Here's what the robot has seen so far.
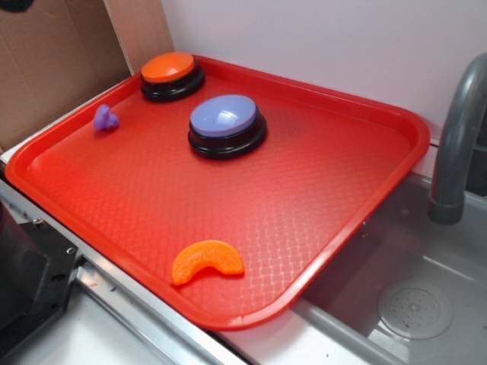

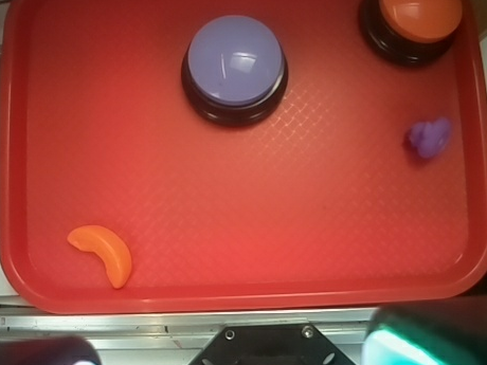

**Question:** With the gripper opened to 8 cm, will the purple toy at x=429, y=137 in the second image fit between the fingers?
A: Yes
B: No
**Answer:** A

